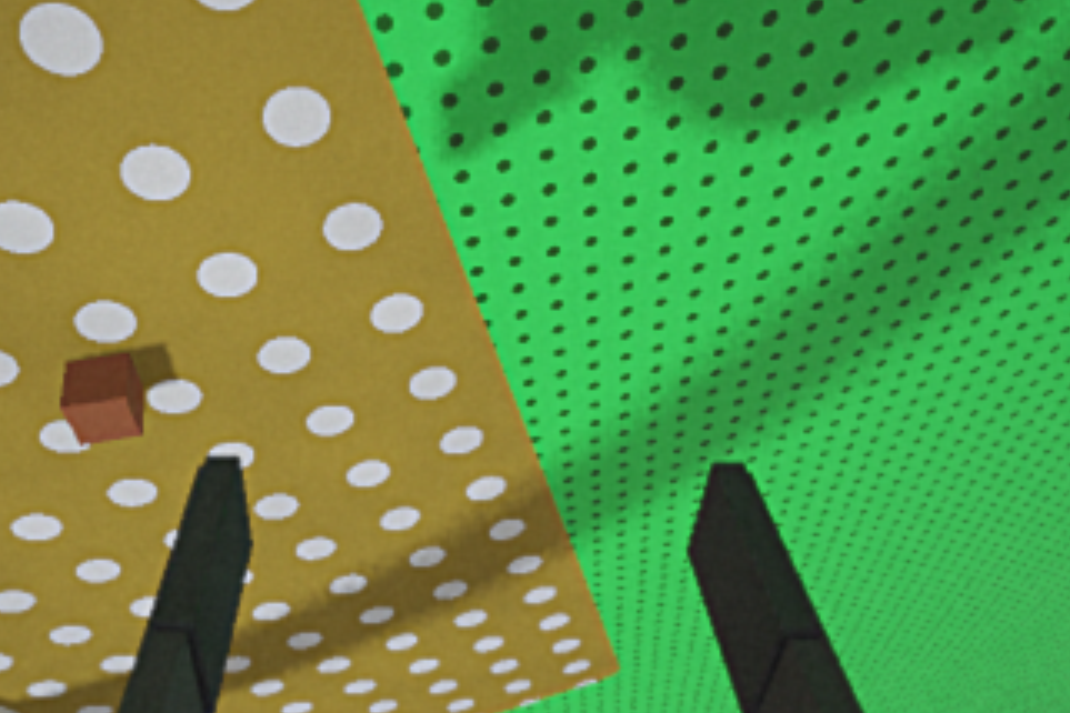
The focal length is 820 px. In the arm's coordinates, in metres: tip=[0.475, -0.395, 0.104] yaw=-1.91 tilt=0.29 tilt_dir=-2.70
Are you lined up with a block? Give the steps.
Block: at (101, 398)
Where the gripper would land: (380, 172)
Offset right in the picture ≈ -0.076 m
Offset up in the picture ≈ -0.051 m
Picture right, in the arm's axes = (cos(yaw), sin(yaw)) = (cos(-1.91), sin(-1.91)) = (-0.333, -0.943)
Picture up, in the arm's axes = (-sin(yaw), cos(yaw)) = (0.943, -0.333)
Move = offset right · picture right + offset up · picture up = -0.076 · (-0.333, -0.943) + (-0.051) · (0.943, -0.333) = (-0.023, 0.089) m
New position = tip + move = (0.475, -0.395) + (-0.023, 0.089) = (0.452, -0.306) m
Distance to move = √((-0.023)² + 0.089²) = 0.092 m
Lined up (within 0.02 m)? 0.092 ≥ 0.02, so no
